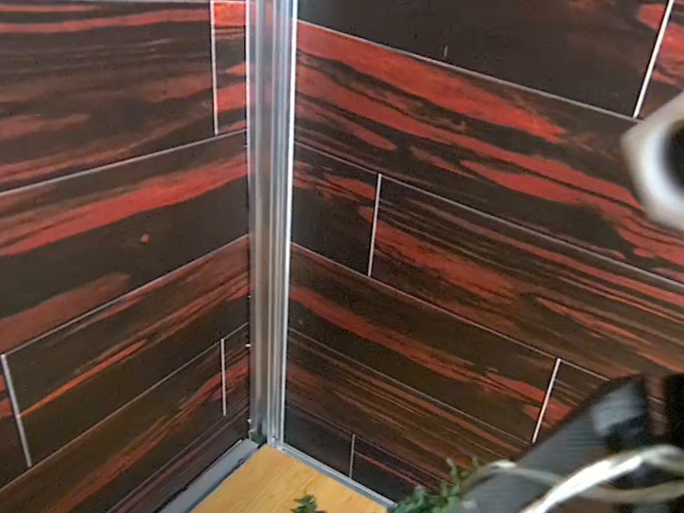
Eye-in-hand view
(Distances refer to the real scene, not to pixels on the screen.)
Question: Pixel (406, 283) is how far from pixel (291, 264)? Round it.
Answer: Approximately 0.15 m.

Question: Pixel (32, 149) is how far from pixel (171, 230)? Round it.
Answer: Approximately 0.15 m.

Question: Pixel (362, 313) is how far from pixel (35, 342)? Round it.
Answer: Approximately 0.31 m.

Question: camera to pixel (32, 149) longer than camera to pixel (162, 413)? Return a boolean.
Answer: False

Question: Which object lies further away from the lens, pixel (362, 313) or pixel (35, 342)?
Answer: Pixel (362, 313).

